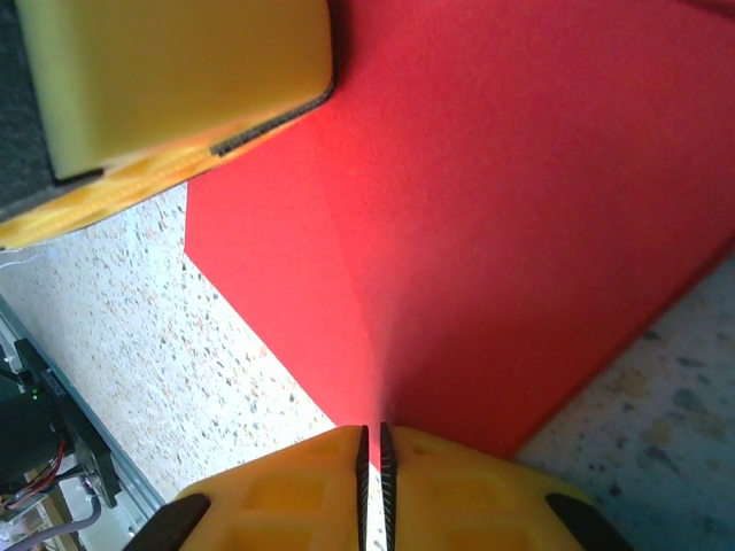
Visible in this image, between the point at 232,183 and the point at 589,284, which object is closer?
the point at 589,284

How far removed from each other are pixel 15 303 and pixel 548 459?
49.7 centimetres

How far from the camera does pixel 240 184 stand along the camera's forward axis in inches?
3.96

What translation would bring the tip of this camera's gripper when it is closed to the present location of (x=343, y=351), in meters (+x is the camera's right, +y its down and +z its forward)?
(-0.007, -0.019, 0.002)

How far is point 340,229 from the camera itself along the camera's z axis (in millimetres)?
84

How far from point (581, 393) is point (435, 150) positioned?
4.0cm

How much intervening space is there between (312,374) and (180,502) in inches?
1.86

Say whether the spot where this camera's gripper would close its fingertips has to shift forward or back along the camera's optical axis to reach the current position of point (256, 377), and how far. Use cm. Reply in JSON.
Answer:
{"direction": "forward", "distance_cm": 3.4}

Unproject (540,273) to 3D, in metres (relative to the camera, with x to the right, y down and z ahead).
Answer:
(0.023, -0.001, 0.060)

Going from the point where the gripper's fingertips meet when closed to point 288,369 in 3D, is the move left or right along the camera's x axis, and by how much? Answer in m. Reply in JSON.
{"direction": "left", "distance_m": 0.022}

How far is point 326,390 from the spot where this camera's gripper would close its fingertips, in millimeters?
18

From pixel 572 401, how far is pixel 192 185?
0.331 ft

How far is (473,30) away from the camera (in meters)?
0.055

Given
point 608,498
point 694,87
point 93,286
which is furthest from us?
point 93,286

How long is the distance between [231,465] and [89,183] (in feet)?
0.463

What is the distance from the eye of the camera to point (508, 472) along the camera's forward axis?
0.069 metres

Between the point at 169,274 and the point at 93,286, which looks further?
the point at 93,286

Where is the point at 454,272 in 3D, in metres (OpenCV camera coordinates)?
(0.013, -0.001, 0.070)

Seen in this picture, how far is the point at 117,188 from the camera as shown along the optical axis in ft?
0.204

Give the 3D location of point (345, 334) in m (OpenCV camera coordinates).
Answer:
(-0.005, 0.011, 0.093)

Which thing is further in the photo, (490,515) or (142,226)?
(142,226)

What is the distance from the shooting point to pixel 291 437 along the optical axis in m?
0.125

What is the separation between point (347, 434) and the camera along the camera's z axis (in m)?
0.083

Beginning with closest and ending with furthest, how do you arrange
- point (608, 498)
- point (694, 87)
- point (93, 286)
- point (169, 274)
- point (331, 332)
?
point (694, 87), point (608, 498), point (331, 332), point (169, 274), point (93, 286)

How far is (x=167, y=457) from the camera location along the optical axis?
0.223m

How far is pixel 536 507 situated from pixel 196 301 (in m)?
0.111

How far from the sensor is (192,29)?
51mm
